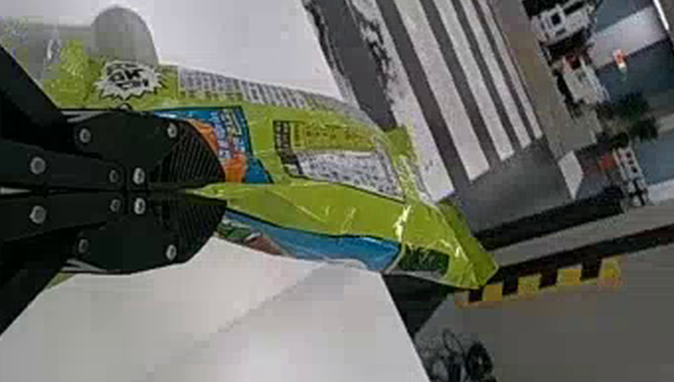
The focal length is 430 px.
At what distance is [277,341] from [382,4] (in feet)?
9.21

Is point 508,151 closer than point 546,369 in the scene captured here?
No

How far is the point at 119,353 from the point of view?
0.29 meters

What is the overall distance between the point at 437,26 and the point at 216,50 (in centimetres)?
352.6

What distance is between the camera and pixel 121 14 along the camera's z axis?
0.28 m

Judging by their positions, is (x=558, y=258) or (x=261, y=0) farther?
(x=558, y=258)

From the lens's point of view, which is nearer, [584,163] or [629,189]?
[584,163]

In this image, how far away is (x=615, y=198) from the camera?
212.7 centimetres

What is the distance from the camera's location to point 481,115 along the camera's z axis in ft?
12.29

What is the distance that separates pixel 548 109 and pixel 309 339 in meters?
6.58

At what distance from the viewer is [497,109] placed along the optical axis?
13.832ft

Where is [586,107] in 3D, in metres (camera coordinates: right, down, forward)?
(5.137, -1.714, 8.543)

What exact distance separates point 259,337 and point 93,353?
0.15m

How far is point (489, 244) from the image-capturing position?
2.10m

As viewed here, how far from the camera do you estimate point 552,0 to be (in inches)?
300.89

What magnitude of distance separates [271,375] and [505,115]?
4519mm

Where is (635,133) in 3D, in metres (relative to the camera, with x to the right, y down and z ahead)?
(8.619, -1.658, 11.872)

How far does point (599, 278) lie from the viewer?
1.84 metres

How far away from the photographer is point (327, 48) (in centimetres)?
211.6

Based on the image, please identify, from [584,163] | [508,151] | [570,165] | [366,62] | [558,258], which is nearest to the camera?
[558,258]

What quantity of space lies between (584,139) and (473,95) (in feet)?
9.44

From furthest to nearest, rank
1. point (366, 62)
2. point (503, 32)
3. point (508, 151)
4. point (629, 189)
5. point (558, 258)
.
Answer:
point (629, 189), point (503, 32), point (508, 151), point (366, 62), point (558, 258)

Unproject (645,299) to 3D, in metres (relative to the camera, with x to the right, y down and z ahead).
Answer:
(1.342, 0.474, 1.790)
